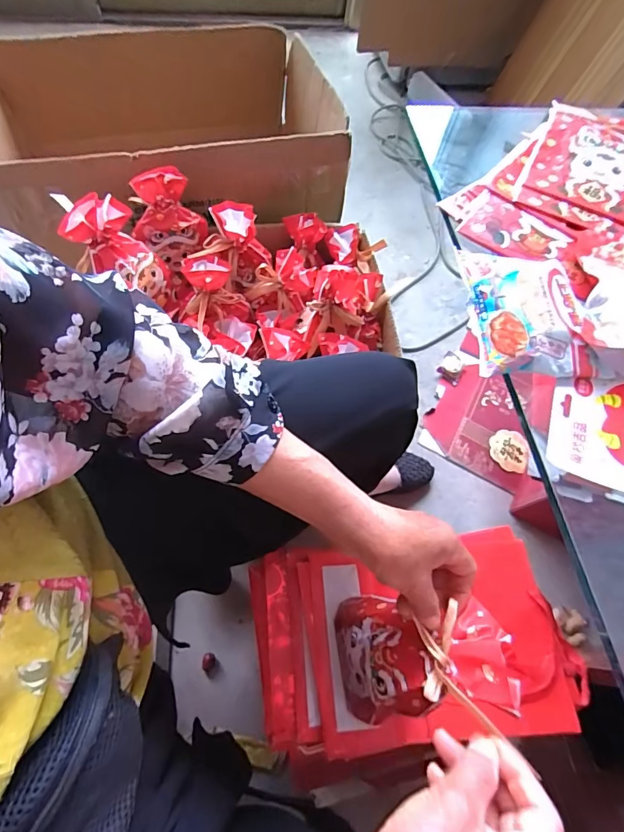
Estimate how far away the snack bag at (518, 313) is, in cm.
35.7
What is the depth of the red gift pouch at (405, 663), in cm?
37.6
